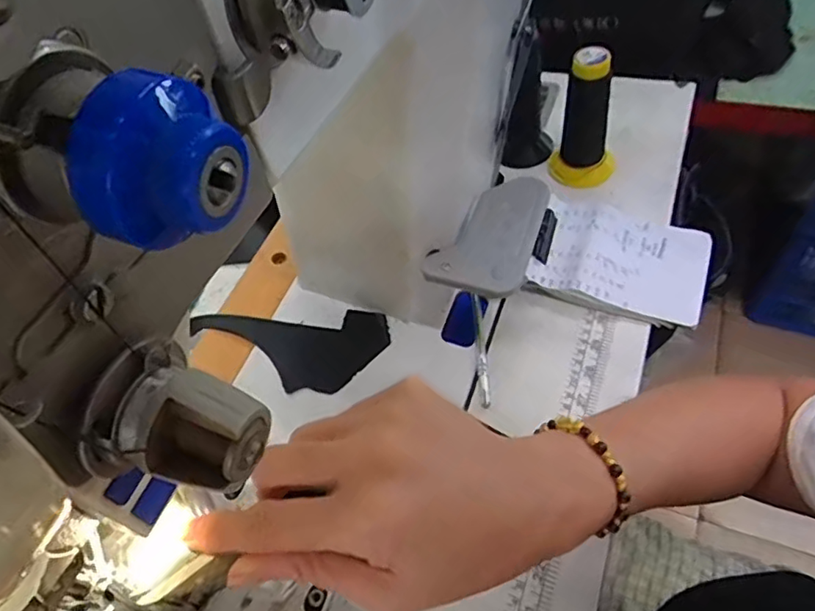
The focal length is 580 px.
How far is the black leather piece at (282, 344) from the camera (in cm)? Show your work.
Edges: (190, 334), (388, 327)
Physical span ≈ 16.5 cm
Apparent span = √((388 − 190)² + (334 − 327)²) = 198 px
Depth = focal length × physical span ÷ apparent span = 580 × 16.5 ÷ 198 = 48.3 cm
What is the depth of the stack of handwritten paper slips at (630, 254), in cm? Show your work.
Edges: (530, 258), (702, 305)
Physical span ≈ 15.5 cm
Apparent span = √((702 − 530)² + (305 − 258)²) = 178 px
Depth = focal length × physical span ÷ apparent span = 580 × 15.5 ÷ 178 = 50.5 cm
